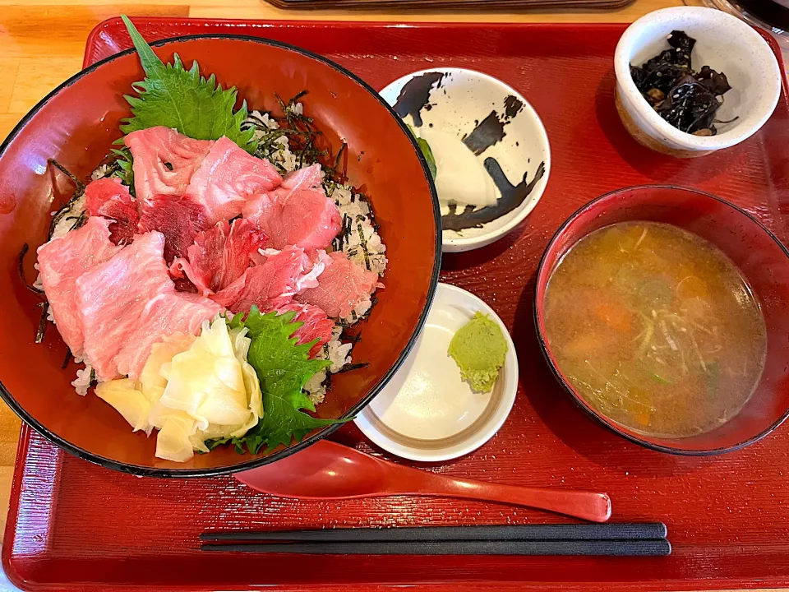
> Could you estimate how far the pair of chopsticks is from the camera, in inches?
13 in
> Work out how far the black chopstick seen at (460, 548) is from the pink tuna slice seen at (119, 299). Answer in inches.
7 in
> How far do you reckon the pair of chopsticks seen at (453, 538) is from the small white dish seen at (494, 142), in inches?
8 in
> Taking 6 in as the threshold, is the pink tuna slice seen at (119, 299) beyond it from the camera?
Yes
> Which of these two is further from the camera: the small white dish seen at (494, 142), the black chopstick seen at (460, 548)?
The small white dish
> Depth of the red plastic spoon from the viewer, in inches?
13 in
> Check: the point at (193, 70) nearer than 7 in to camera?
No
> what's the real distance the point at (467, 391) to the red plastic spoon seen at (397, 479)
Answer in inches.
2 in
